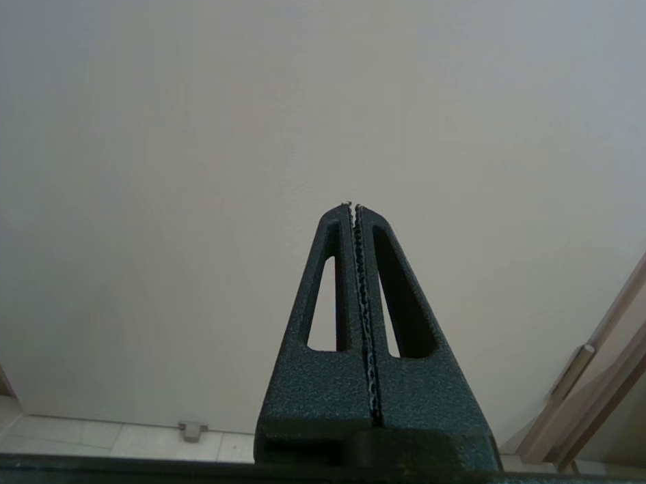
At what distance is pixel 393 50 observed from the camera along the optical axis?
1.337ft

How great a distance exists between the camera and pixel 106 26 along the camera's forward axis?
1.336 feet

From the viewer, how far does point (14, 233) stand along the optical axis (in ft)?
1.804

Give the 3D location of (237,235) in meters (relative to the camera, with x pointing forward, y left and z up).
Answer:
(0.540, 0.106, 0.008)

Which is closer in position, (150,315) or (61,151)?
(61,151)

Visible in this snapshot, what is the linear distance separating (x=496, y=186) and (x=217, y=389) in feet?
1.784

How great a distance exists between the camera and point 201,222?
0.529 meters

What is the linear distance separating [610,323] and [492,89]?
37.9 centimetres

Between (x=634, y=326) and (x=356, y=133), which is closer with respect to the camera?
(x=356, y=133)

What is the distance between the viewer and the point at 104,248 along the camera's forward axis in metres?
0.560

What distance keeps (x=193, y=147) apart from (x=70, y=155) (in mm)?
146

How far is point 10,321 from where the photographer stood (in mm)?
653

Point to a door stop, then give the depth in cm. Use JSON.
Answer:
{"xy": [191, 429], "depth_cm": 76.9}

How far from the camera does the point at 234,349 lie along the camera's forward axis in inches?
26.30

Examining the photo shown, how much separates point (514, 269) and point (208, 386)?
1.682 ft

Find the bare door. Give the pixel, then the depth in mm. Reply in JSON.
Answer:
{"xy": [212, 132], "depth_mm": 462}

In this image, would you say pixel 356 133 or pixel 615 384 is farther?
pixel 615 384

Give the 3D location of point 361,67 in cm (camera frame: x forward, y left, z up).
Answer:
(41.8, -3.7, 16.8)

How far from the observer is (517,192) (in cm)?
48.8
